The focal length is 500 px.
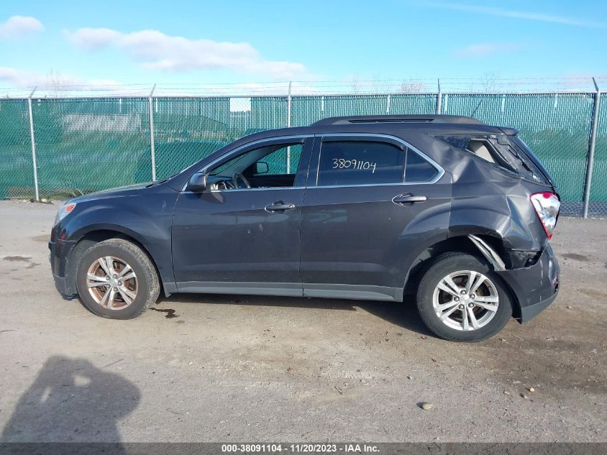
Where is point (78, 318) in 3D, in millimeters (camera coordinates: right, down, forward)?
(-2226, 894, 4943)

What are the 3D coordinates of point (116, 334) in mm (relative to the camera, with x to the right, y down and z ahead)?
(-1700, 976, 4560)

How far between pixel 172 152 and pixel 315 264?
322 inches

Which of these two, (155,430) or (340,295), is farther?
(340,295)

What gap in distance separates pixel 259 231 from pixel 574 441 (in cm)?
280

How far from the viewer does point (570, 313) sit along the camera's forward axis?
16.7ft

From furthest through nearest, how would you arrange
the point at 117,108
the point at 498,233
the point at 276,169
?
the point at 117,108, the point at 276,169, the point at 498,233

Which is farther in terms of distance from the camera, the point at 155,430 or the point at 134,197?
the point at 134,197

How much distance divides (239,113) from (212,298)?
667 cm

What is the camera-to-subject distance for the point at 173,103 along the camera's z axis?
455 inches

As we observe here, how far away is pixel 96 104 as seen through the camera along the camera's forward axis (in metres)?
12.0

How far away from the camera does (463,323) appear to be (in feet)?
14.2

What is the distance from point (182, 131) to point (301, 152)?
7724mm

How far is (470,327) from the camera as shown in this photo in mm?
4315

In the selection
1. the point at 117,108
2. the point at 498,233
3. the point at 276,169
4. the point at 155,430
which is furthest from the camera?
the point at 117,108

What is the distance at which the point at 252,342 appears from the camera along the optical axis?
4.41 metres

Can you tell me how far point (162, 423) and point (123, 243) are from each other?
6.92 ft

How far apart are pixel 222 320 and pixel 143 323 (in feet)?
2.48

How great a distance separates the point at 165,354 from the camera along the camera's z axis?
4157 mm

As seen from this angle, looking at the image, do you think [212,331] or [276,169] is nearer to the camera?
[212,331]

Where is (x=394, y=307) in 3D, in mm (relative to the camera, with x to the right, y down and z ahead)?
(964, 846, 5304)

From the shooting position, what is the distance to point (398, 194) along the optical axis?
13.9ft

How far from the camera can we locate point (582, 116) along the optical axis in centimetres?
996
